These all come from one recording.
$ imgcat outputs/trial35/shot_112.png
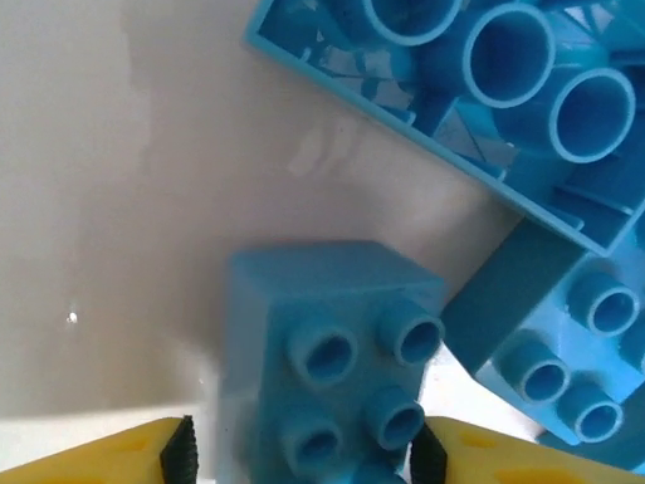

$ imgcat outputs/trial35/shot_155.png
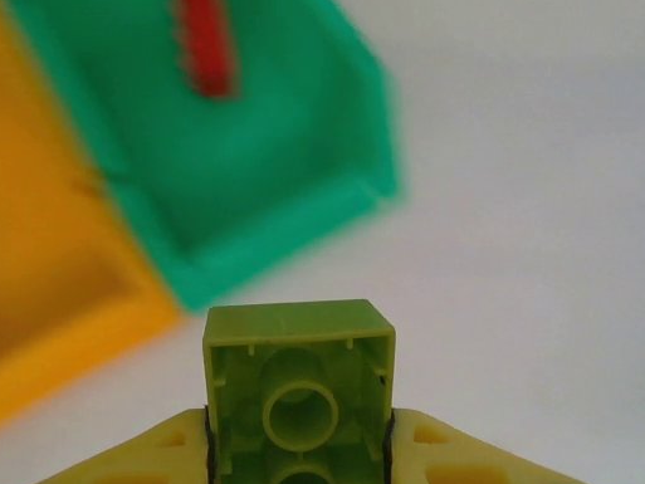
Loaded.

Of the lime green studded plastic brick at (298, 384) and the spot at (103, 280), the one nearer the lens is the lime green studded plastic brick at (298, 384).
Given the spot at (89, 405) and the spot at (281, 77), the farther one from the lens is the spot at (281, 77).
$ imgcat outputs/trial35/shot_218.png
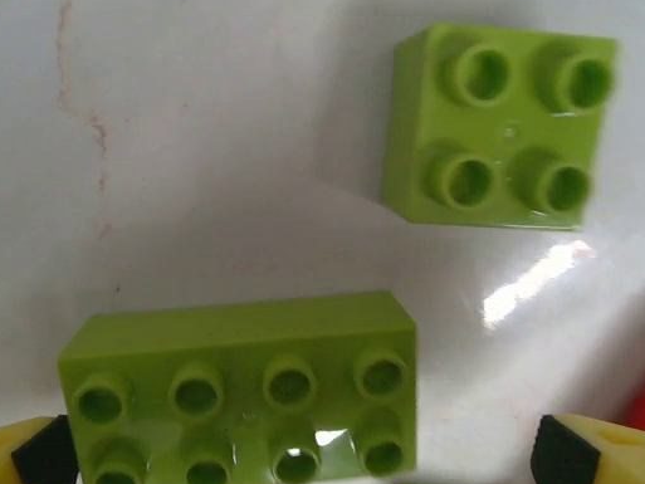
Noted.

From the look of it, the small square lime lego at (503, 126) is 8.1 cm from the camera.
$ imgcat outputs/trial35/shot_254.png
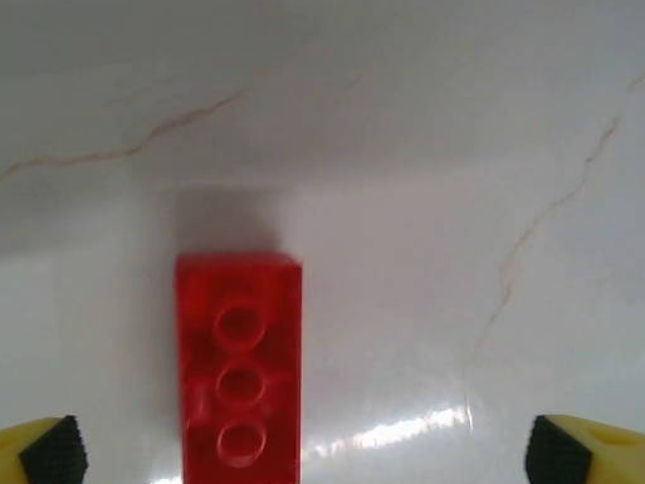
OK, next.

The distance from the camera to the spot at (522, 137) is 16.0 cm.
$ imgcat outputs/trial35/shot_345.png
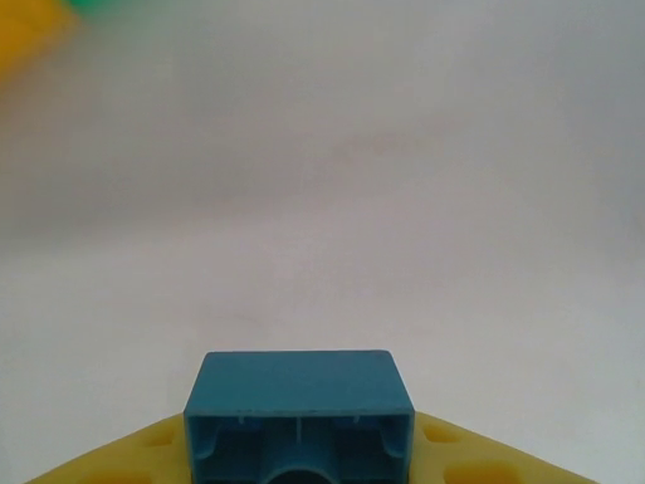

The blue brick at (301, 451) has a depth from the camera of 7.1 cm.
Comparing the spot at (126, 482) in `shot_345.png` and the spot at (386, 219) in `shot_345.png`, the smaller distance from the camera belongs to the spot at (126, 482) in `shot_345.png`.
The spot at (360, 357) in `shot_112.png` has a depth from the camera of 7.5 cm.
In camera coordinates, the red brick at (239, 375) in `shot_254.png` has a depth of 12.8 cm.
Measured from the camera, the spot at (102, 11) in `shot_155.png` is 25.5 cm away.
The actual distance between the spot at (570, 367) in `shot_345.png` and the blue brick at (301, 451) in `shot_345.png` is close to 21.2 cm.
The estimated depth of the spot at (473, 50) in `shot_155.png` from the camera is 30.1 cm.
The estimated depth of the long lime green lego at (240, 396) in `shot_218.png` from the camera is 8.6 cm.
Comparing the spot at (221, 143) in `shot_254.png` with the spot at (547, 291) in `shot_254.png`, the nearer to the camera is the spot at (221, 143) in `shot_254.png`.
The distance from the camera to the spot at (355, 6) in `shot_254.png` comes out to 14.0 cm.
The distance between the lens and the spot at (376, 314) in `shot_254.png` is 15.6 cm.
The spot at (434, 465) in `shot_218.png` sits 11.8 cm from the camera.
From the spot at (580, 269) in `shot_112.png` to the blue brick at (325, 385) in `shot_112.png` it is 4.7 cm.
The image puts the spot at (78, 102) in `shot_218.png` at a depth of 8.8 cm.
